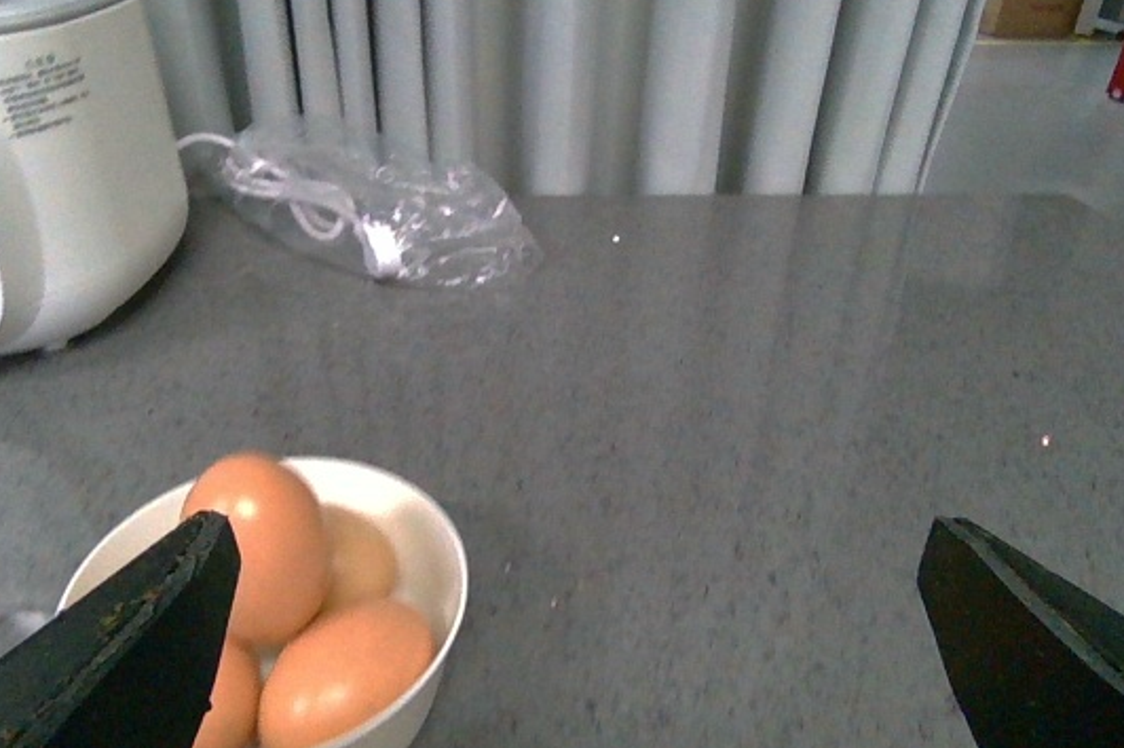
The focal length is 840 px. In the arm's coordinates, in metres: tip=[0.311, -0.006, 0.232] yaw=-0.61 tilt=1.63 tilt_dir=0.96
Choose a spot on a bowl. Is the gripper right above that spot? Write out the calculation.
Bowl: pixel (423, 573)
Where the gripper would land: below the picture
Gap right in the picture ≈ -0.037 m
Gap up in the picture ≈ 0.133 m
Picture right, in the arm's axes = (cos(yaw), sin(yaw)) = (cos(-0.61), sin(-0.61)) = (0.820, -0.573)
Picture up, in the arm's axes = (-sin(yaw), cos(yaw)) = (0.573, 0.820)
Move = gap right × picture right + gap up × picture up = -0.037 × (0.820, -0.573) + 0.133 × (0.573, 0.820) = (0.046, 0.130) m
Goal = tip + move = (0.311, -0.006) + (0.046, 0.130) = (0.357, 0.124) m
Length of the move = √(0.046² + 0.130²) = 0.138 m
Lined up (within 0.02 m)? 0.138 ≥ 0.02, so no
